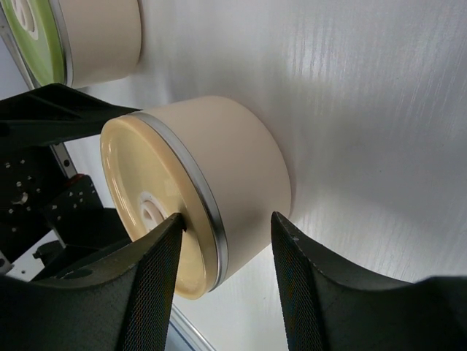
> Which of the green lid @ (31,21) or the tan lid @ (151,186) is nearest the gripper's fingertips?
The tan lid
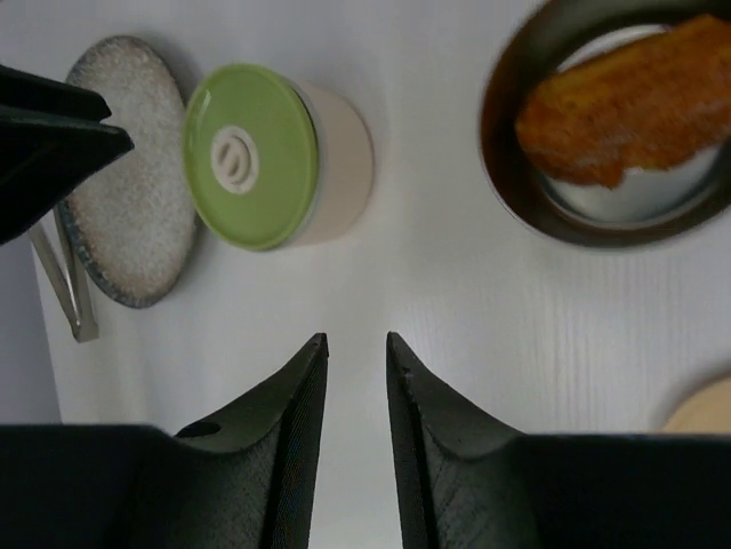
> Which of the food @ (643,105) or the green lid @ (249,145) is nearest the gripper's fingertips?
The food
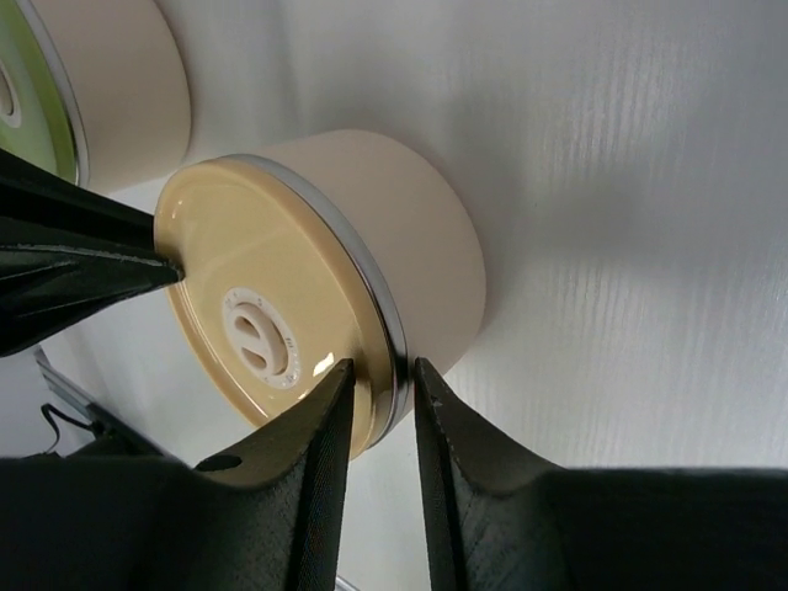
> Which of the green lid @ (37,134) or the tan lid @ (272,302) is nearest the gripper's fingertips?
The tan lid
